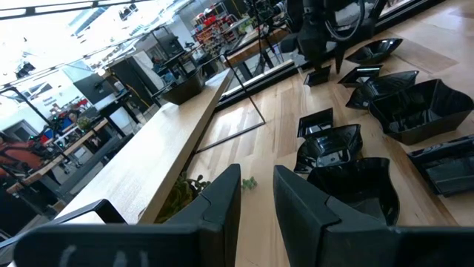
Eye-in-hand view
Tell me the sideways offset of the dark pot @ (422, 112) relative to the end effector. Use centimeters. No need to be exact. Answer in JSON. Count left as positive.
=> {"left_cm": -24}
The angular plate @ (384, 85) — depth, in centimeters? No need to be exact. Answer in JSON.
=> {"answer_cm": 39}
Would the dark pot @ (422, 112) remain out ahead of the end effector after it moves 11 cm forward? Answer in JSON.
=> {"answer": true}
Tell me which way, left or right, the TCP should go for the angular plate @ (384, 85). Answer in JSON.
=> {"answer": "right"}
